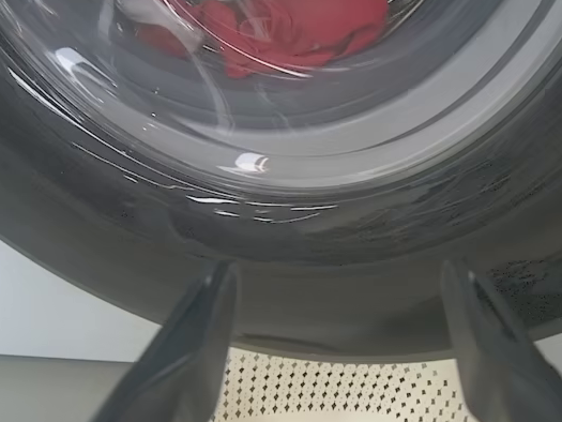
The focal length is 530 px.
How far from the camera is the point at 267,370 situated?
1.628ft

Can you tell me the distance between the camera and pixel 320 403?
534 millimetres

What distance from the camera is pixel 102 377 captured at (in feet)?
1.81

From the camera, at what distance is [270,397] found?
52.1 centimetres

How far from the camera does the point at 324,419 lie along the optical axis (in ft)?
1.75

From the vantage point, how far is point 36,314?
0.49 meters
